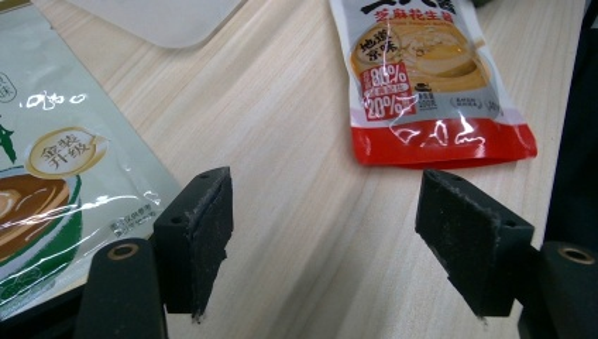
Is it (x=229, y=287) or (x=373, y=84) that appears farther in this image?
(x=373, y=84)

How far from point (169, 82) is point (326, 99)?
0.272ft

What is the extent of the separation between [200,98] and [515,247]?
0.14m

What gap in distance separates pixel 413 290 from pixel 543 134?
115 millimetres

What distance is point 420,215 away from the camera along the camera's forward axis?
0.10 m

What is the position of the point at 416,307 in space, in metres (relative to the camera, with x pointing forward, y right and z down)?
(0.122, 0.048, 0.056)

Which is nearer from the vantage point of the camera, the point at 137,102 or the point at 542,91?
the point at 137,102

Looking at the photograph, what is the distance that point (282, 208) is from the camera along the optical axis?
0.446 feet

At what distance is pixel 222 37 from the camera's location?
17.5cm

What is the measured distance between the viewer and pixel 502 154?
0.473 ft

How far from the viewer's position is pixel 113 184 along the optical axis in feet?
0.42

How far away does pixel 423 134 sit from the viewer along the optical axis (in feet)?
0.46

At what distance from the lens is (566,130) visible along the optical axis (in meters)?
0.25

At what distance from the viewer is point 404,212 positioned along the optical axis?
139mm

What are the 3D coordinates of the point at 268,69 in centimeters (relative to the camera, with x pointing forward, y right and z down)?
(16.8, -1.6, -5.4)

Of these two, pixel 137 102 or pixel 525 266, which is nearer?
pixel 525 266
